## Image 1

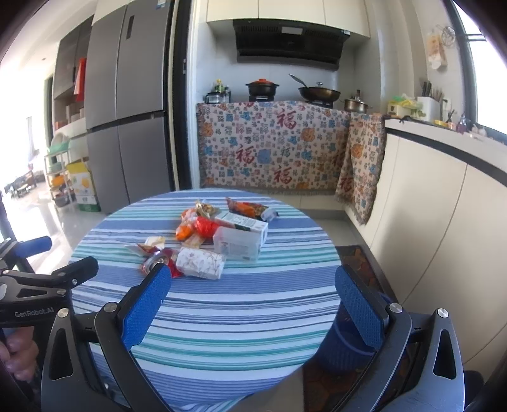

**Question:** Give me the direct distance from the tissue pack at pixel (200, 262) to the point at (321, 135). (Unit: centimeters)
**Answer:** roughly 105.5 centimeters

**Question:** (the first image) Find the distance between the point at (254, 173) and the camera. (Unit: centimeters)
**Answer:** roughly 121.2 centimeters

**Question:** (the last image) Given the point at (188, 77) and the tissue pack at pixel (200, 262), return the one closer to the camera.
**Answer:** the tissue pack at pixel (200, 262)

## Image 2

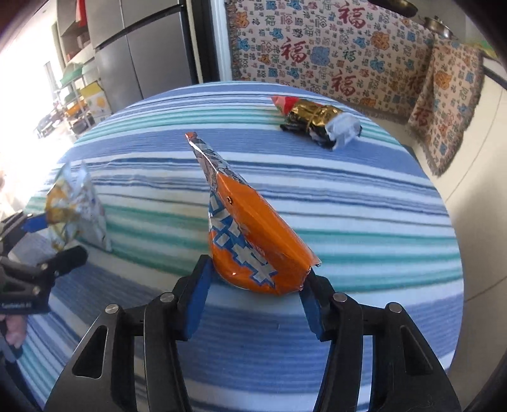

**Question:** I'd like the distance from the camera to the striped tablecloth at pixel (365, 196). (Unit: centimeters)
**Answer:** roughly 14.4 centimeters

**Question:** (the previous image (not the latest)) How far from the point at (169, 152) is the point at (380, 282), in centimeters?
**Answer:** roughly 144.9 centimeters

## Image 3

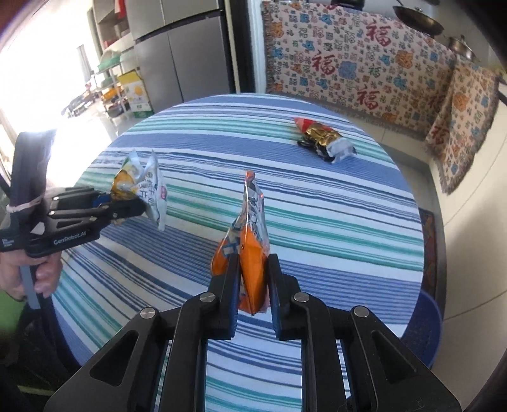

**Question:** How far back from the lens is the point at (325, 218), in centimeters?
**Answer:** roughly 20.4 centimeters

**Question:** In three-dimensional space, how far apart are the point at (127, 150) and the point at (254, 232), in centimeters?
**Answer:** roughly 35.0 centimeters

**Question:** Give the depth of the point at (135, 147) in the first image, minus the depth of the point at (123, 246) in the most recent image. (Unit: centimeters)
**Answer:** 91.6 centimeters

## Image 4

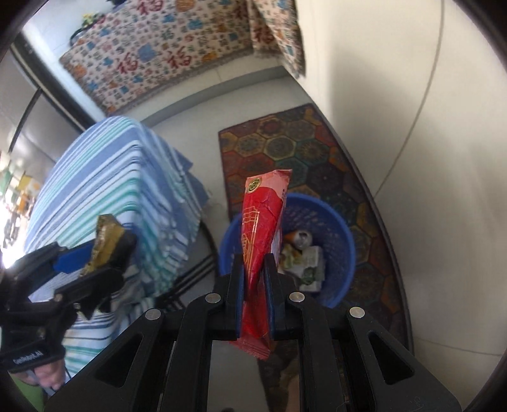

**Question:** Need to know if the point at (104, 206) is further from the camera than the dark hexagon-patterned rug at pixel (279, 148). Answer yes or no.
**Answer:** no

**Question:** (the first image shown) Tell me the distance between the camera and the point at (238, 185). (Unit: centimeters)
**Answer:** roughly 125.8 centimeters

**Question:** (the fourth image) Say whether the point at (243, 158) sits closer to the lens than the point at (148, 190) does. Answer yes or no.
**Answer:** no

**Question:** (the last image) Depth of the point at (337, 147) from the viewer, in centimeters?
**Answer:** roughly 68.0 centimeters

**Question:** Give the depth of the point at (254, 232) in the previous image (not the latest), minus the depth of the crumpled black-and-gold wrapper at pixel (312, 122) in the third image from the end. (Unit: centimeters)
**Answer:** -7.1 centimeters

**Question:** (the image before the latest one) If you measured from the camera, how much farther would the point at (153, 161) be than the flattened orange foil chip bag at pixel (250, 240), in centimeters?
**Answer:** roughly 7.1 centimeters

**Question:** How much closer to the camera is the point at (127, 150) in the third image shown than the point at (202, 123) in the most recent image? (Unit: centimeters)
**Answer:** 60.3 centimeters

